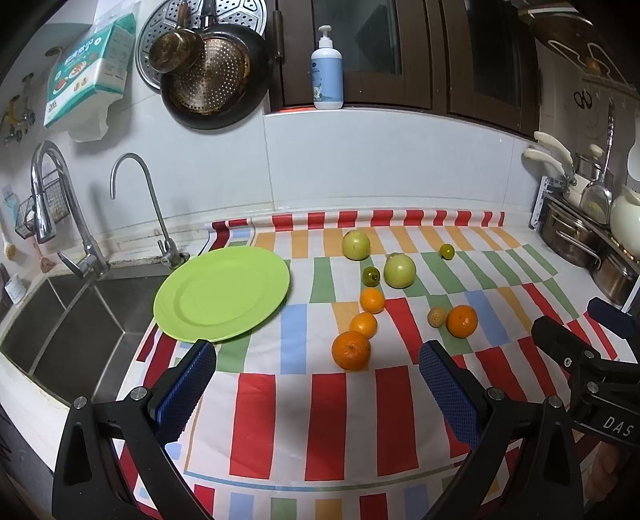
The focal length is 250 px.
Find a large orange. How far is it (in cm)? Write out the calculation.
Location: (350, 349)
Opposite edges: (331, 350), (370, 350)
Apparent size = 370 - 331 = 39 px
Physical size: about 4.0 cm
Depth = focal length * physical size / apparent size = 250 * 4.0 / 39 = 25.6 cm
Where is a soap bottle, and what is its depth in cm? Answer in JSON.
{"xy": [330, 89], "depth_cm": 37.3}
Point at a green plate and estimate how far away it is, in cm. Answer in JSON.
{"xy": [225, 291], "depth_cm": 36.3}
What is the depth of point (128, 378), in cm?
23.2
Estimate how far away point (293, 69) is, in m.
0.39
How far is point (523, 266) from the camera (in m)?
0.37
